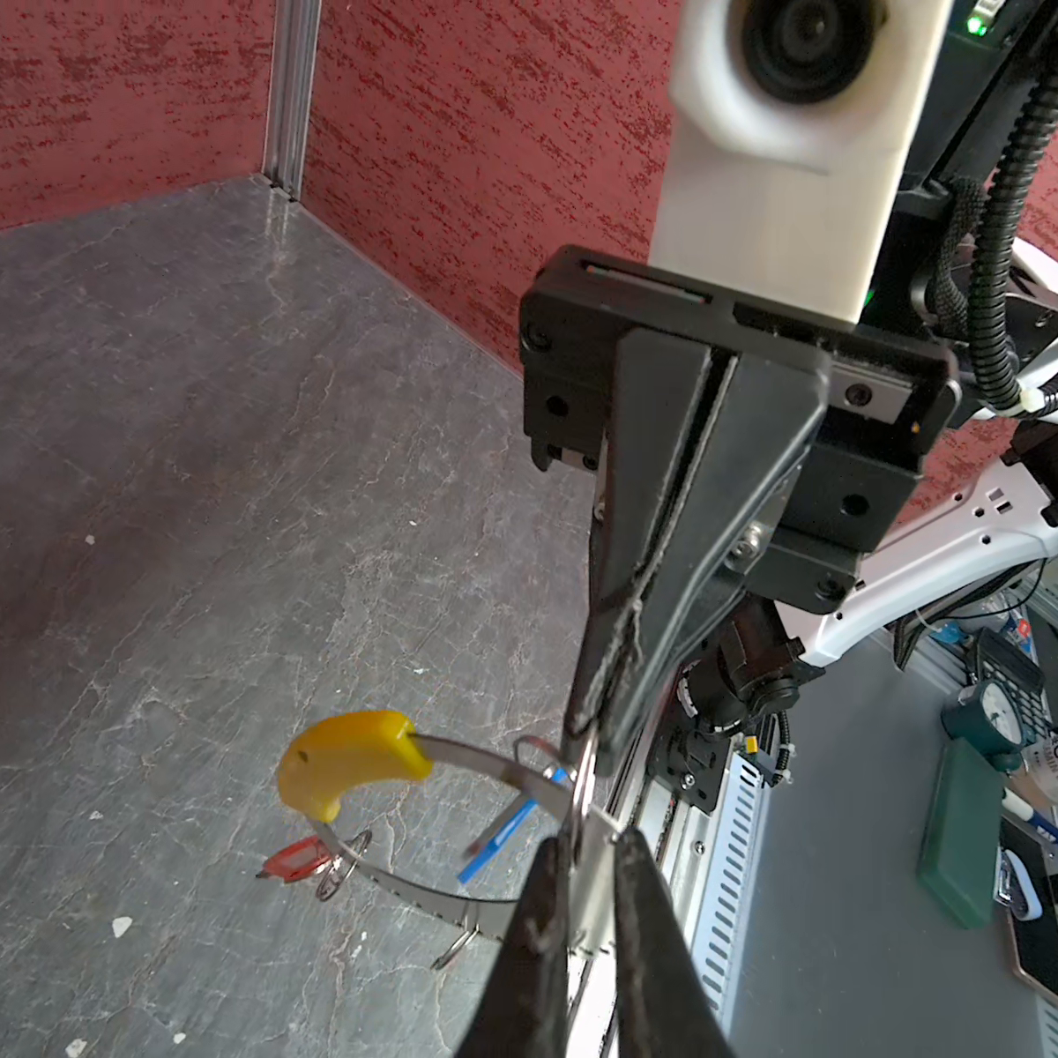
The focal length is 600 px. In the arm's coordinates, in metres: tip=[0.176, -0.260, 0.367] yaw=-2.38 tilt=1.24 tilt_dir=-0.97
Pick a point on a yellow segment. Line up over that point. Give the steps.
Yellow segment: pixel (361, 747)
Spot straight below the gripper: (306, 1037)
Gap right in the image ≈ -0.035 m (measured in the arm's xy plane; from this camera angle, the point appears right of the landing spot)
Gap up in the image ≈ 0.026 m
Image right, in the arm's axes = (cos(yaw), sin(yaw)) = (cos(-2.38), sin(-2.38)) = (-0.724, -0.690)
Image up, in the arm's axes = (-sin(yaw), cos(yaw)) = (0.690, -0.724)
Move = gap right × image right + gap up × image up = -0.035 × (-0.724, -0.690) + 0.026 × (0.690, -0.724) = (0.043, 0.005) m
Target = tip + move = (0.176, -0.260) + (0.043, 0.005) = (0.219, -0.255) m
Distance to move = √(0.043² + 0.005²) = 0.043 m
Lined up before moving (within 0.02 m)? 0.043 ≥ 0.02, so no
